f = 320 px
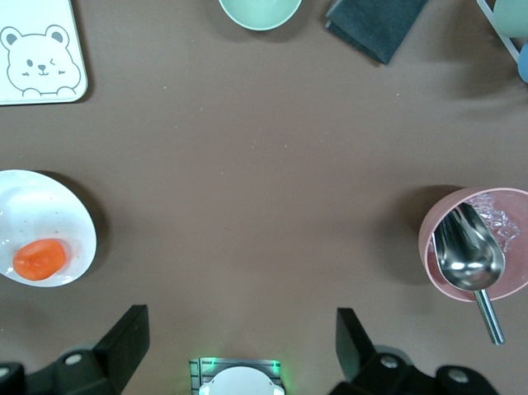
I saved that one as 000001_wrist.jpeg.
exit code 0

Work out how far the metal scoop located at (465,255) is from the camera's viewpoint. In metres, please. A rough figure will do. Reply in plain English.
The camera is separated from the metal scoop located at (465,255) by 0.52 meters.
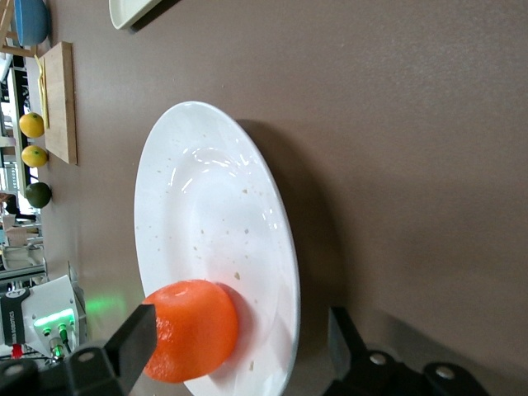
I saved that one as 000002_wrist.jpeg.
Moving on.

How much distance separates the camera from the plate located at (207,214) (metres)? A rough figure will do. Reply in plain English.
The camera is separated from the plate located at (207,214) by 0.26 meters.
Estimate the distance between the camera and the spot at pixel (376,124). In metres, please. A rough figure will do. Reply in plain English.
From the viewpoint of this photo, the spot at pixel (376,124) is 0.15 meters away.
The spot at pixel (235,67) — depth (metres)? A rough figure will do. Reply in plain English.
The distance from the camera to the spot at pixel (235,67) comes out to 0.23 meters.
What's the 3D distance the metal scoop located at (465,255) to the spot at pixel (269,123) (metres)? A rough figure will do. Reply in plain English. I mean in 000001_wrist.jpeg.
A string stretched from the metal scoop located at (465,255) to the spot at pixel (269,123) would measure 0.39 meters.
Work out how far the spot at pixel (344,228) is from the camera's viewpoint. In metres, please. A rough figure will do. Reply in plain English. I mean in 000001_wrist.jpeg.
Relative to the camera, the spot at pixel (344,228) sits at a depth of 0.58 meters.
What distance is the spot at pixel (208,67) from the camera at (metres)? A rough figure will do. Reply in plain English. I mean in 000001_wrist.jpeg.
In camera coordinates, the spot at pixel (208,67) has a depth of 0.50 meters.
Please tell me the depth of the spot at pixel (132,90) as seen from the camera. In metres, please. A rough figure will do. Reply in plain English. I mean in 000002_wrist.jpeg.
Relative to the camera, the spot at pixel (132,90) sits at a depth of 0.39 meters.
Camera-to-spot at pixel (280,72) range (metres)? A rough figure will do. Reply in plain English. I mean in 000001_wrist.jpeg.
Seen from the camera, the spot at pixel (280,72) lies at a depth of 0.50 meters.
